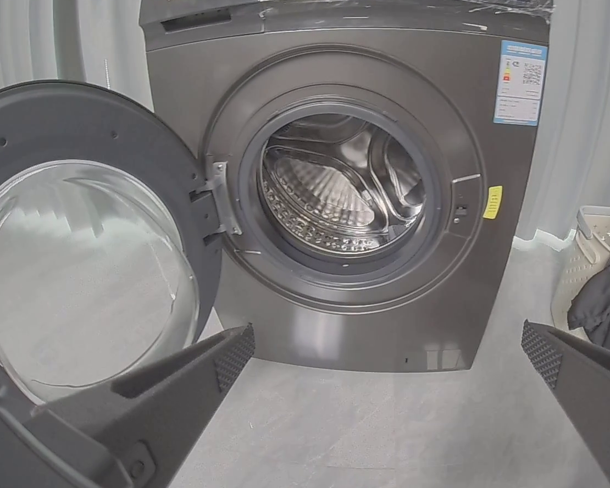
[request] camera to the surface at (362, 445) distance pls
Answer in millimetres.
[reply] About 546 mm from the camera.
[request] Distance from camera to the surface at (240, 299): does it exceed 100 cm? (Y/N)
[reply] N
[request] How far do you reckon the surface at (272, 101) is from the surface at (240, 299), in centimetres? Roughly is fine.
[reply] Close to 39 cm.
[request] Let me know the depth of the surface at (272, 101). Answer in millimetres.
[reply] It's 356 mm away.
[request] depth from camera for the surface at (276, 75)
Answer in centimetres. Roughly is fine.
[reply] It's roughly 33 cm from the lens.
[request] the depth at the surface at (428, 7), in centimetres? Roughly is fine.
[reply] I'd say 22 cm.
